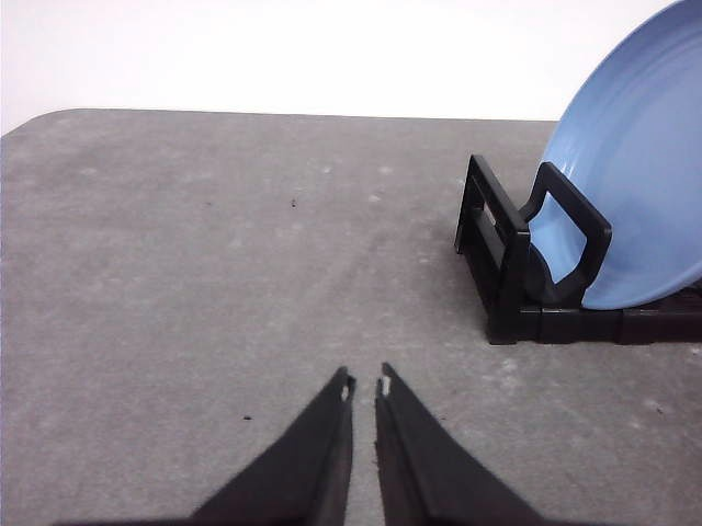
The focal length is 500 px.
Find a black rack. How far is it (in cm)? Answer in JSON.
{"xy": [530, 307], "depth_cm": 30.9}
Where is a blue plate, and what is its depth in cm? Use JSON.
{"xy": [625, 141], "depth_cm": 35.5}
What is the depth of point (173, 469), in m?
0.23
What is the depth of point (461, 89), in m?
0.69
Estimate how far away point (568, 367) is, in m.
0.29
